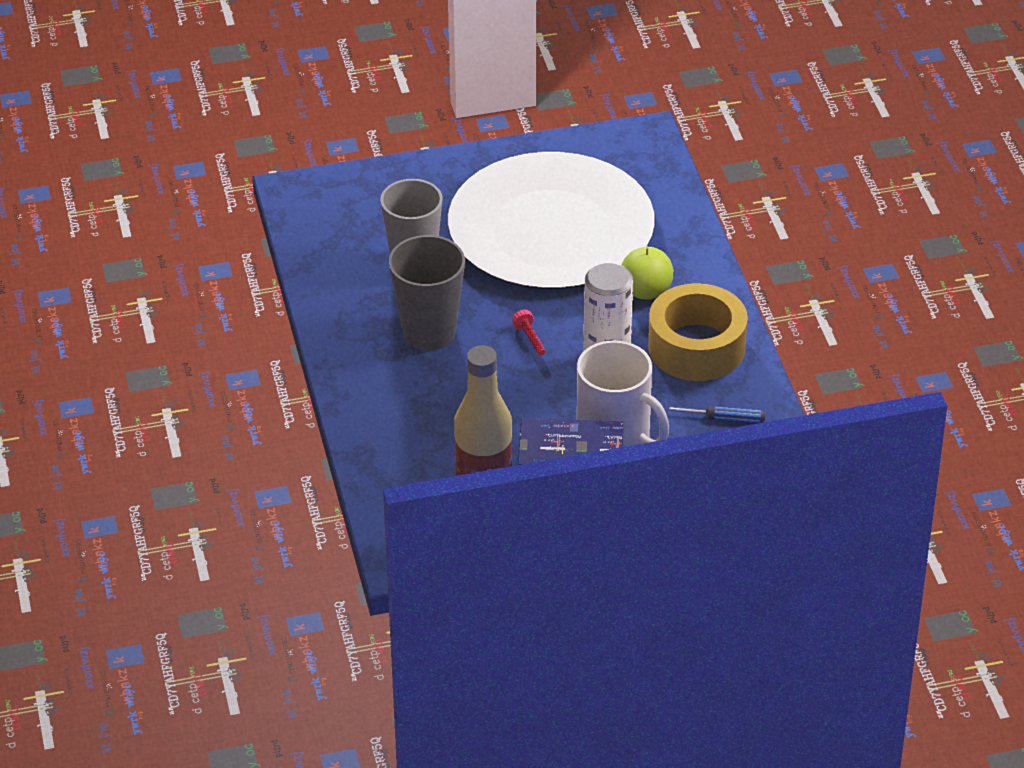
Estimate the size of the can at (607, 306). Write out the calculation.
Physical size ≈ 8.6 cm
Edges: (607, 340), (608, 263)
Size in the image = sqrt((608 - 607)^2 + (340 - 263)^2) = 77 px
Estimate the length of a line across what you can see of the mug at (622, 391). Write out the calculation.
Physical size ≈ 8.1 cm
Edges: (577, 400), (650, 387)
Size in the image = sqrt((650 - 577)^2 + (400 - 387)^2) = 74 px
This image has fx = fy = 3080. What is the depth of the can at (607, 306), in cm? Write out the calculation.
Distance from the camera = focal length * physical size / size in the image = 3080 * 8.6 / 77 = 344.0 cm
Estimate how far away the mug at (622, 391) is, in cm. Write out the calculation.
Distance from the camera = focal length * physical size / size in the image = 3080 * 8.1 / 74 = 337.1 cm
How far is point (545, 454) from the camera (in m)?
3.241
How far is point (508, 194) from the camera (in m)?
3.673
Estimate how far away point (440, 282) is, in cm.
340.5
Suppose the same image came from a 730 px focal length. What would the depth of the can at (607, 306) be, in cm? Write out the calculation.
Distance from the camera = focal length * physical size / size in the image = 730 * 8.6 / 77 = 81.5 cm
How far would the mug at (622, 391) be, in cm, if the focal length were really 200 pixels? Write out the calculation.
Distance from the camera = focal length * physical size / size in the image = 200 * 8.1 / 74 = 21.9 cm
